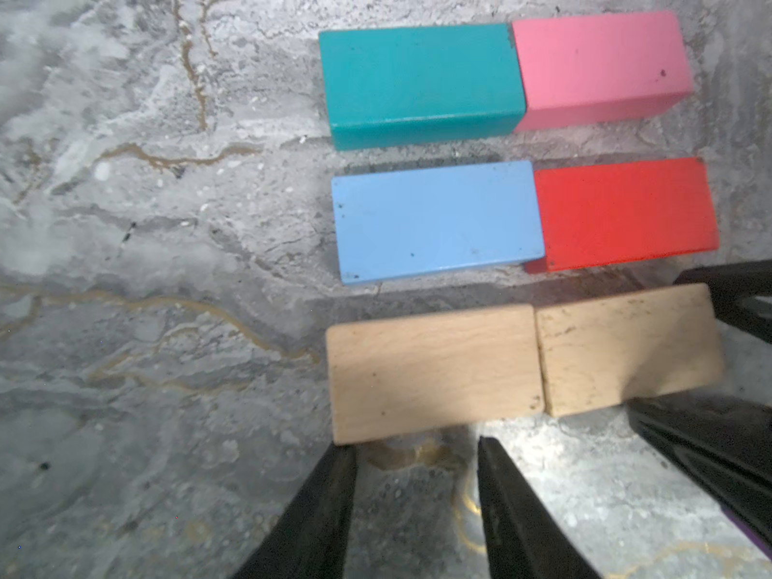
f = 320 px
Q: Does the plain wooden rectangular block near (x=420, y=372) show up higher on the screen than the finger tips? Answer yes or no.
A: yes
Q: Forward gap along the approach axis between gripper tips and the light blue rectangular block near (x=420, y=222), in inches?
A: 1.0 in
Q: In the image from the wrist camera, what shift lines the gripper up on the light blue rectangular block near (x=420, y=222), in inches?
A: 0.0 in right, then 2.3 in up
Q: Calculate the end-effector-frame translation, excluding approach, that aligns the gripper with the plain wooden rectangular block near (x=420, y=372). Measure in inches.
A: 0.0 in right, then 1.0 in up
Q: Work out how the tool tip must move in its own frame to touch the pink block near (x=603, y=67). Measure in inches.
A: 2.3 in right, then 3.8 in up, then 2.3 in forward
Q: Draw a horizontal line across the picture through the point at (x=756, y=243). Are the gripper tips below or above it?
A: below
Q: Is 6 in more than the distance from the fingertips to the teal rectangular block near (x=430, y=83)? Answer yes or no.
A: yes
